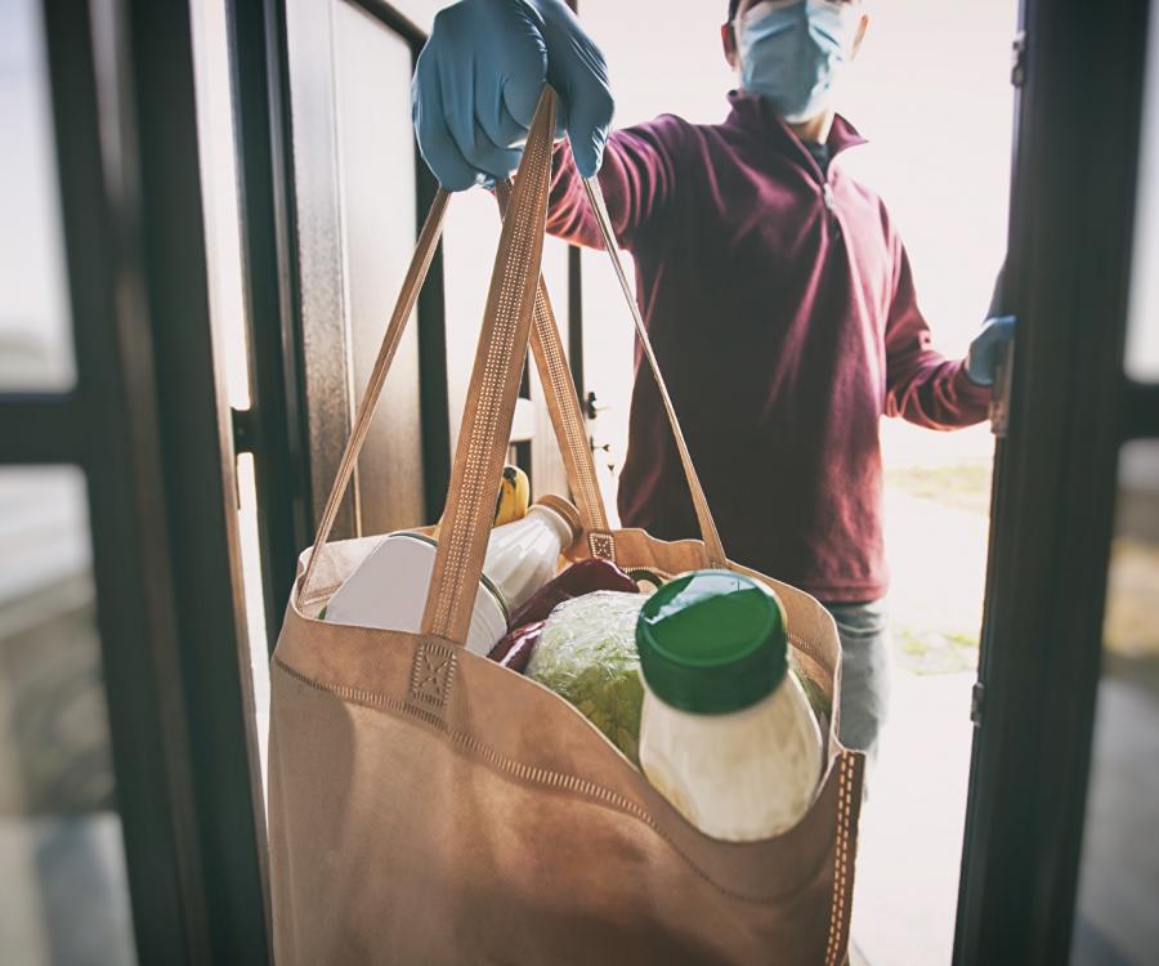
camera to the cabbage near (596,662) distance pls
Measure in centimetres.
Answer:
About 49 cm from the camera.
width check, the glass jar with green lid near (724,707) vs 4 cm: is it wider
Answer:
yes
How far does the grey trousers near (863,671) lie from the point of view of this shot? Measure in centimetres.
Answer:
Somewhere near 116 cm.
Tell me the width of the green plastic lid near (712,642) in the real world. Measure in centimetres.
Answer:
7 cm, roughly.
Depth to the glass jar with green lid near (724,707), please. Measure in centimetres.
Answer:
I'd estimate 38 cm.
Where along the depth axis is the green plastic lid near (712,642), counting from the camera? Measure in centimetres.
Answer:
39 cm.
